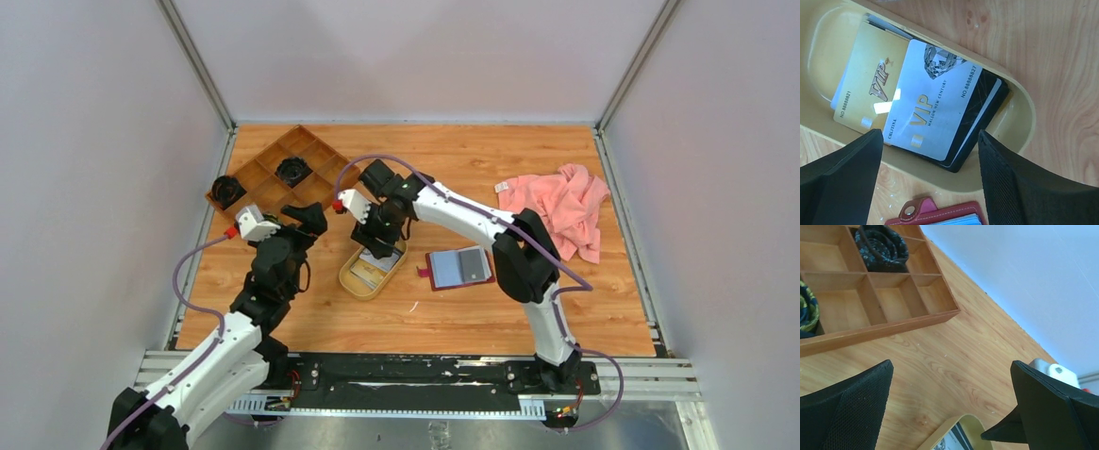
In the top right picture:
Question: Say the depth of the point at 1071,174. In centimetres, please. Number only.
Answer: 23.4

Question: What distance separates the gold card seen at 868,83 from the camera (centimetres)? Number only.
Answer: 18.6

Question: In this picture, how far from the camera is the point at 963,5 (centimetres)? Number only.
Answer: 18.2

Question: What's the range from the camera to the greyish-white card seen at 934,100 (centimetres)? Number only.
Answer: 18.4

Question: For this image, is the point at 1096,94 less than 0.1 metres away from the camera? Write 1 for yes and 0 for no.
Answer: 0

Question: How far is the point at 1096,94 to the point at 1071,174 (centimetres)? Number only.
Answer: 7.8

